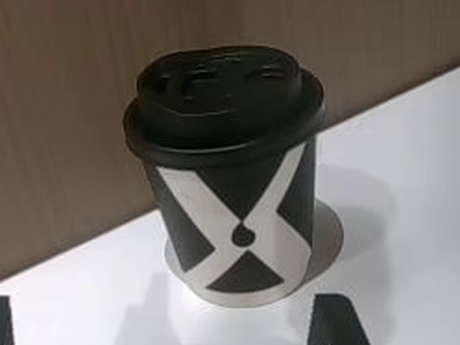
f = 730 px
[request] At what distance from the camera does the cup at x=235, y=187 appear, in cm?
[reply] 30.1 centimetres
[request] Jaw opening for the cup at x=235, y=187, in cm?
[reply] 7.1 centimetres
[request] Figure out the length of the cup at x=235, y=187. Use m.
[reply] 0.121 metres
